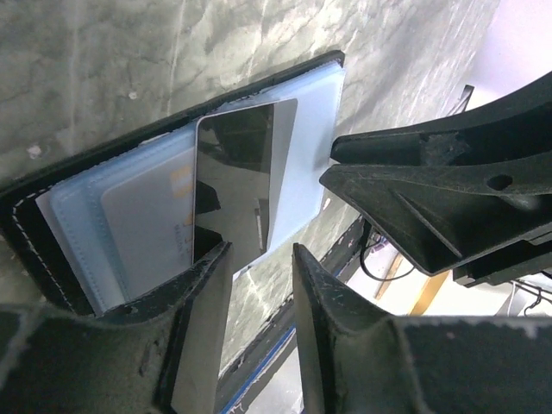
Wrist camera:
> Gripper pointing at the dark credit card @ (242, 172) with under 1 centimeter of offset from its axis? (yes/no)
No
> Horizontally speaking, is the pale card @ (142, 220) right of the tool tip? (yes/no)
No
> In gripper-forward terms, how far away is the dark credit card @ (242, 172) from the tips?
~1.7 centimeters
